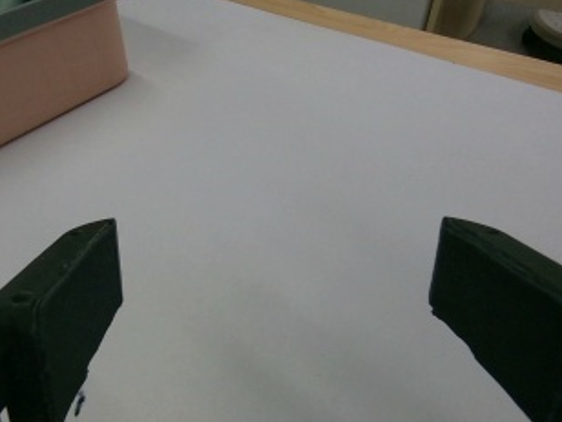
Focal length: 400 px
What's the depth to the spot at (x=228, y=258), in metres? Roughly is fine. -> The camera is 0.22 metres from the spot at (x=228, y=258).
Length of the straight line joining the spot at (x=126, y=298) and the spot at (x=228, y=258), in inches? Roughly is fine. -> 2 inches
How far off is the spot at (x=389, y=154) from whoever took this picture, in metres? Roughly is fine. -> About 0.28 metres from the camera.
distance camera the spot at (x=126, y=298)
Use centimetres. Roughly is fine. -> Depth: 20 centimetres.
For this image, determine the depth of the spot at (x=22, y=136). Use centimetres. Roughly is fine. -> The camera is 29 centimetres from the spot at (x=22, y=136).
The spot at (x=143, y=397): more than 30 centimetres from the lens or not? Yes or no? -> no
